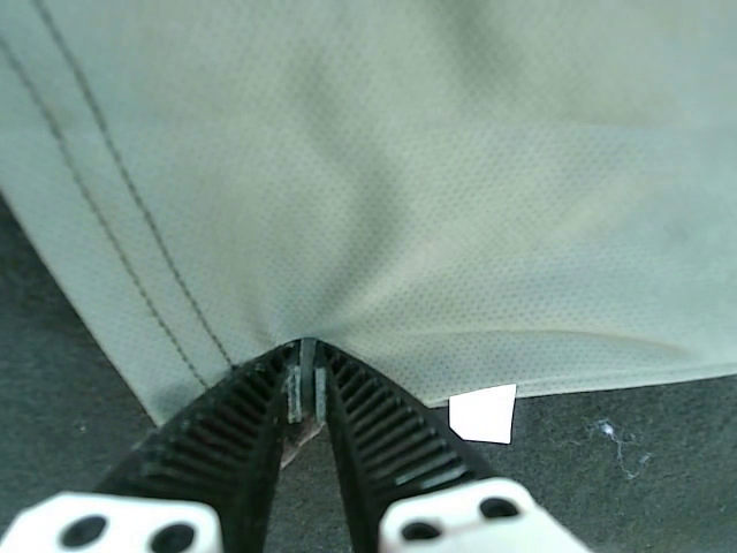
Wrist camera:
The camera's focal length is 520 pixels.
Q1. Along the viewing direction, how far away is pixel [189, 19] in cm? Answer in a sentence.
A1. The camera is 10.2 cm from pixel [189, 19].

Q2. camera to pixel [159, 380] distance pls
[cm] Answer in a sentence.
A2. I'd estimate 12.2 cm.

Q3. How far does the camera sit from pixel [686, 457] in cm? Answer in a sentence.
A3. I'd estimate 16.9 cm.

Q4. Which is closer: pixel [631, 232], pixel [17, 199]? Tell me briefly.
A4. Going with pixel [17, 199].

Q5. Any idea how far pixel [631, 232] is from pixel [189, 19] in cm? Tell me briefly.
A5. Looks like 11.1 cm.

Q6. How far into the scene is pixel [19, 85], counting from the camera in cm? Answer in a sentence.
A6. The depth is 10.1 cm.

